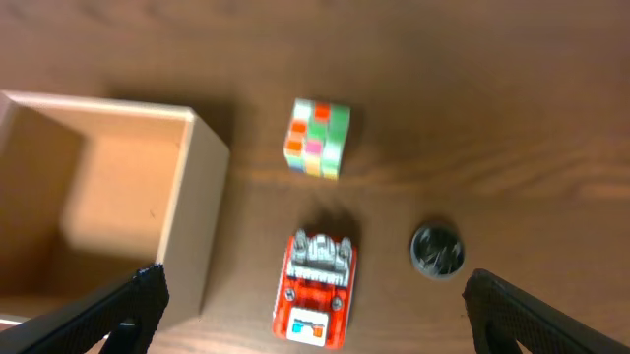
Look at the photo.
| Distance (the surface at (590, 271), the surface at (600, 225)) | 5cm |
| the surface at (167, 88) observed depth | 40cm |
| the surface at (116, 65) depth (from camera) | 41cm |
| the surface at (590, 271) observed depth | 32cm |
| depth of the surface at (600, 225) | 33cm |
